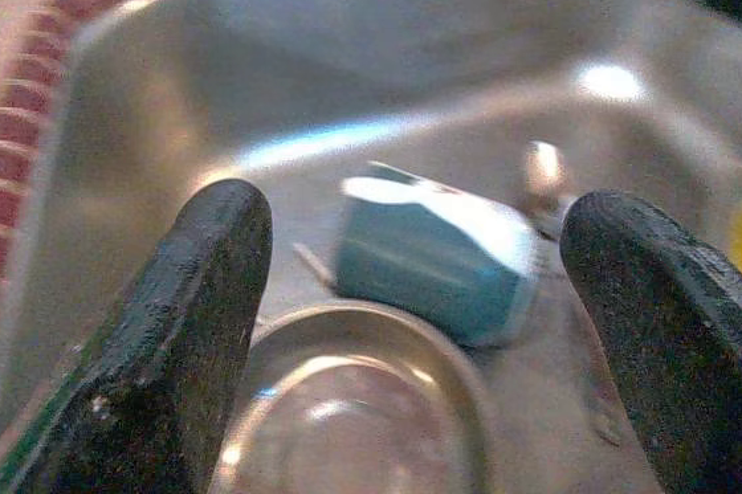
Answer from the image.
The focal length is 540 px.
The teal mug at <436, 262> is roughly 0.067 metres across.
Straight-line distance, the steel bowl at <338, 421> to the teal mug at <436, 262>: 0.087 metres.
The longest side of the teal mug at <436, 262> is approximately 0.100 metres.
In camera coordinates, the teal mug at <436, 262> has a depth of 0.258 metres.
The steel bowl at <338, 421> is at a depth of 0.249 metres.
